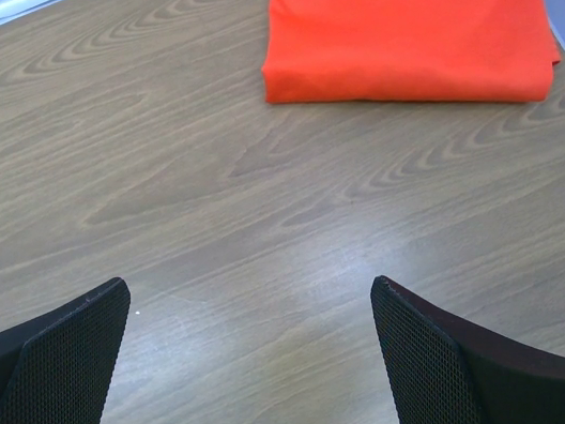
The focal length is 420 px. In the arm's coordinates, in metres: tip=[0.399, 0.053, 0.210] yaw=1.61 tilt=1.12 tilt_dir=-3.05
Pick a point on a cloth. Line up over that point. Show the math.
Cloth: pixel (357, 36)
Going straight down, the gripper lands at: (283, 316)
Error right in the picture ≈ 0.069 m
Error up in the picture ≈ 0.223 m
Picture right, in the arm's axes = (cos(yaw), sin(yaw)) = (cos(1.61), sin(1.61)) = (-0.039, 0.999)
Picture up, in the arm's axes = (-sin(yaw), cos(yaw)) = (-0.999, -0.039)
Move = error right × picture right + error up × picture up = 0.069 × (-0.039, 0.999) + 0.223 × (-0.999, -0.039) = (-0.225, 0.060) m
Target = tip + move = (0.399, 0.053) + (-0.225, 0.060) = (0.174, 0.113) m
Length of the move = √((-0.225)² + 0.060²) = 0.233 m
Lined up before moving (within 0.02 m)? 0.233 ≥ 0.02, so no
